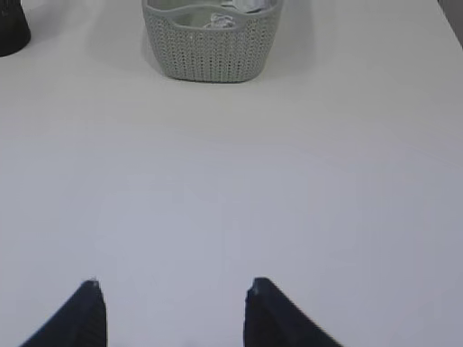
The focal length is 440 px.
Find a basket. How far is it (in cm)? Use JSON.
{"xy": [191, 53], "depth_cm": 49.1}
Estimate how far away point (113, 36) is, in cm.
59.9
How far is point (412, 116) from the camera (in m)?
0.48
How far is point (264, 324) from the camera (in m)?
0.10
